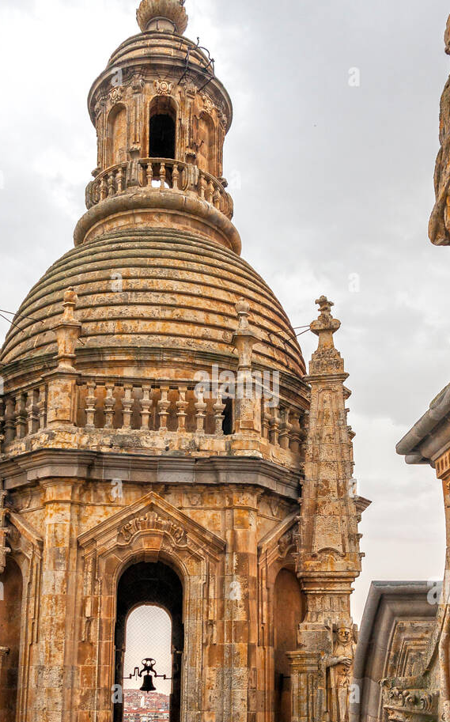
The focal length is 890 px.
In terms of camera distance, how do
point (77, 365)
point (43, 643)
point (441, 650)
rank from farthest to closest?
point (77, 365)
point (43, 643)
point (441, 650)

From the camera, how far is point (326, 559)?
48.1 ft

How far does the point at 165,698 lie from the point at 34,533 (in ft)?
11.4

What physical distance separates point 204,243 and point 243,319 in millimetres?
3817

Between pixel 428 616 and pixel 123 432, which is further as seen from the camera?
pixel 123 432

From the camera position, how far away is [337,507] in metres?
15.0

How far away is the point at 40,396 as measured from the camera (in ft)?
50.9

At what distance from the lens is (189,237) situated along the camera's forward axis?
62.2ft

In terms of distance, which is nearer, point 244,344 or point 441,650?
point 441,650

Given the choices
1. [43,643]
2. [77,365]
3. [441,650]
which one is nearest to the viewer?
[441,650]

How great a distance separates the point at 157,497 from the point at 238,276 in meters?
5.90

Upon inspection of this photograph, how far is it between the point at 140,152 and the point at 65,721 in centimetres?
1268

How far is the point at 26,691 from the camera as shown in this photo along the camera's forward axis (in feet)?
44.9

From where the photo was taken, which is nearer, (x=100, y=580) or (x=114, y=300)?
(x=100, y=580)

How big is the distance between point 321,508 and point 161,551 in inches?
113

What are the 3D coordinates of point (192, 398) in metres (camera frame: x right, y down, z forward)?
(-0.57, 0.67, 15.52)

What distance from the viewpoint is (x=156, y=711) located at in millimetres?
14202

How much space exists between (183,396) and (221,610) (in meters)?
3.74

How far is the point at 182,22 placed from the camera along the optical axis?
23995 mm

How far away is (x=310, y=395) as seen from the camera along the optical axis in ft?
54.4

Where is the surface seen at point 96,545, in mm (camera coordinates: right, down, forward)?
(-2060, 2941, 14004)

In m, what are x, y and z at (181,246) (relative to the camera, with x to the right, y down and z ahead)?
(-0.89, -2.34, 18.41)

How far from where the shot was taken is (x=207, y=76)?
2168 cm
